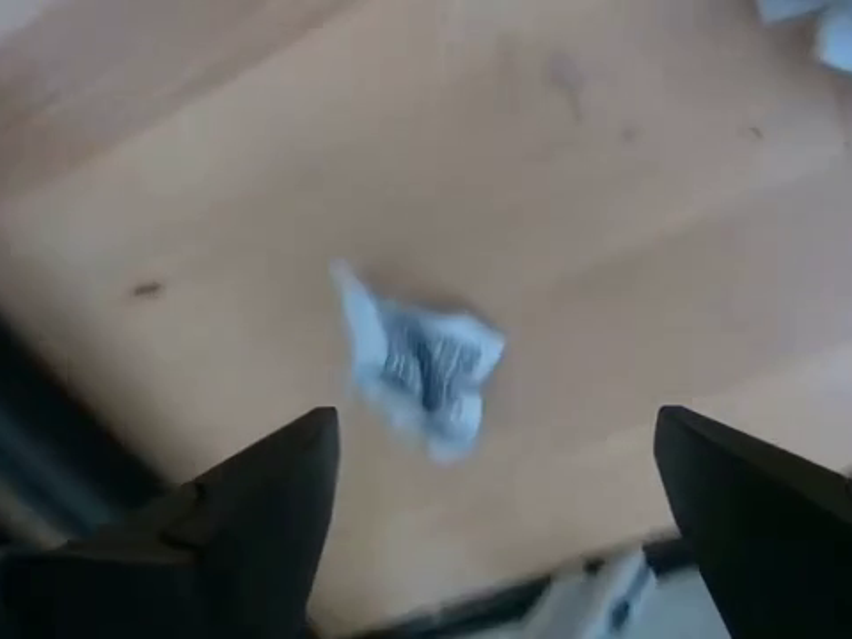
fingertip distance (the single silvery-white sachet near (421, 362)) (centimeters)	2.5
